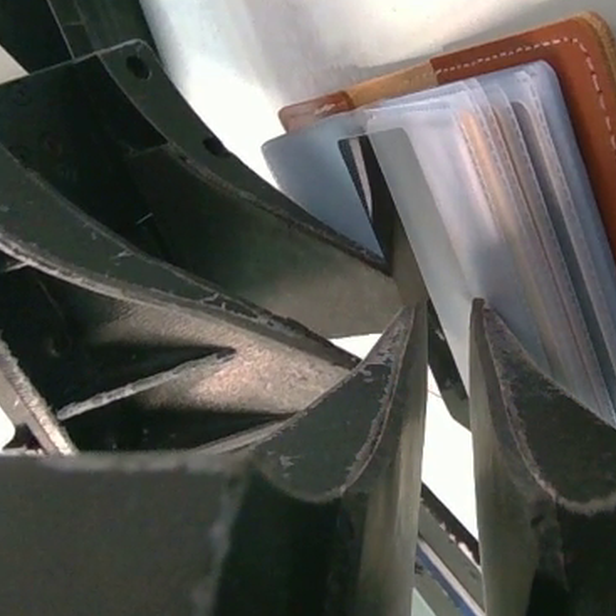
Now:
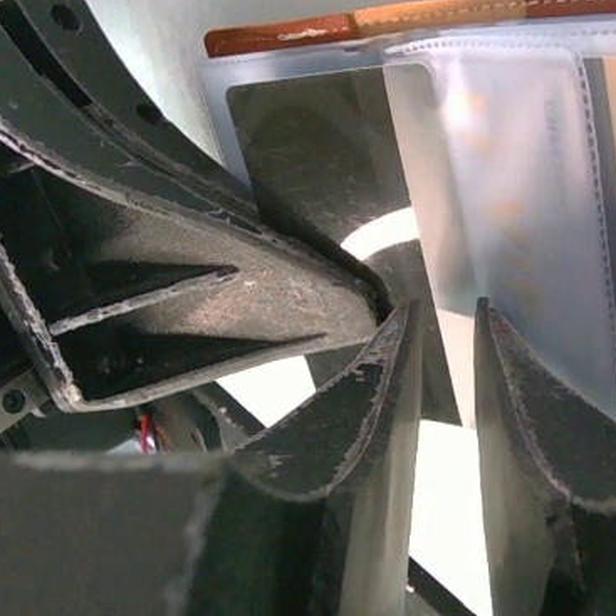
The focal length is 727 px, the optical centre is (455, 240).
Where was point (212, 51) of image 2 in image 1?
[285, 125]
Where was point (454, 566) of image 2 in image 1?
hidden
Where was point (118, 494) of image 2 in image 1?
on the gripper
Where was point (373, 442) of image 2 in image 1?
on the gripper
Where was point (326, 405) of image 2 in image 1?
on the gripper
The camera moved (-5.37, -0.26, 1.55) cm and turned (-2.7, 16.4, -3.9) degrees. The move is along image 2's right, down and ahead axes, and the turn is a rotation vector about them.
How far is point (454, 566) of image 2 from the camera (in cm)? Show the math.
In image 1: hidden, so can't triangulate
Estimated depth ≈ 23.5 cm
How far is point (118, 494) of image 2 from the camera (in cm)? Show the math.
In image 1: it moves with the camera, so can't triangulate
Estimated depth ≈ 3.2 cm
